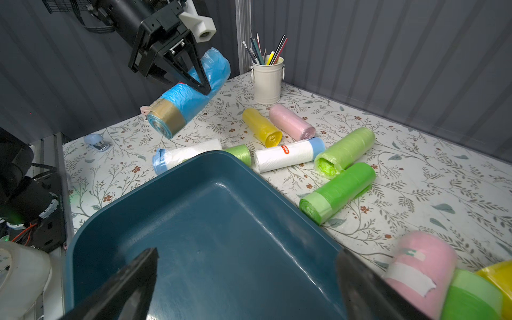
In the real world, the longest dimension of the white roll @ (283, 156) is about 15 centimetres.
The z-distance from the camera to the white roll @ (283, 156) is 37 centimetres.
